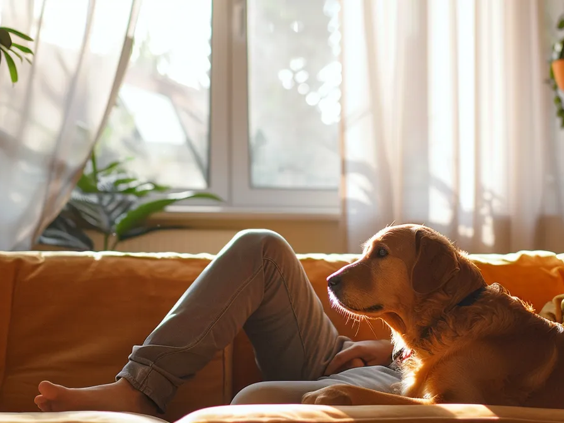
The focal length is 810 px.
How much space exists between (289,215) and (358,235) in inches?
12.8

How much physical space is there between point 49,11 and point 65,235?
0.87 metres

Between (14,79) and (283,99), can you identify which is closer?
(14,79)

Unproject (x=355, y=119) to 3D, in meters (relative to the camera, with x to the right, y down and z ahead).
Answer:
(0.30, -0.38, 3.36)

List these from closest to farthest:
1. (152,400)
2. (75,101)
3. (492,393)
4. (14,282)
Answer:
(492,393) → (152,400) → (14,282) → (75,101)

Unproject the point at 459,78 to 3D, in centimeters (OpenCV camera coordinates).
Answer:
(76, -57, 346)

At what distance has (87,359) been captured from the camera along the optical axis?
2.12 metres

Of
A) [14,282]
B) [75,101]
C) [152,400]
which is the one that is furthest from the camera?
[75,101]

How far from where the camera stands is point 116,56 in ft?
10.7

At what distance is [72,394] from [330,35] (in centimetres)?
236

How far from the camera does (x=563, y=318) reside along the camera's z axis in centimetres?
196

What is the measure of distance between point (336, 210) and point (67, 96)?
1201mm

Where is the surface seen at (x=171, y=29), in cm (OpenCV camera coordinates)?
(-48, -80, 358)

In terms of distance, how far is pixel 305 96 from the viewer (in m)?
3.65

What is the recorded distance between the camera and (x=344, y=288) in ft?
5.29

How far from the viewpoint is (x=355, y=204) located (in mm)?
3311

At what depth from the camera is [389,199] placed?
3.34 m

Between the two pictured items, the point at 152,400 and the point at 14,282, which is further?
the point at 14,282

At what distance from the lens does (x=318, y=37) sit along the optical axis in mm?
3662

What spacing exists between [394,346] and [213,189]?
1.86m

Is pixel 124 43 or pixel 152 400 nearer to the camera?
pixel 152 400

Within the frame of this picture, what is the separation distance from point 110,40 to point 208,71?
50cm

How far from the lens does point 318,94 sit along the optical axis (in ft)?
12.0
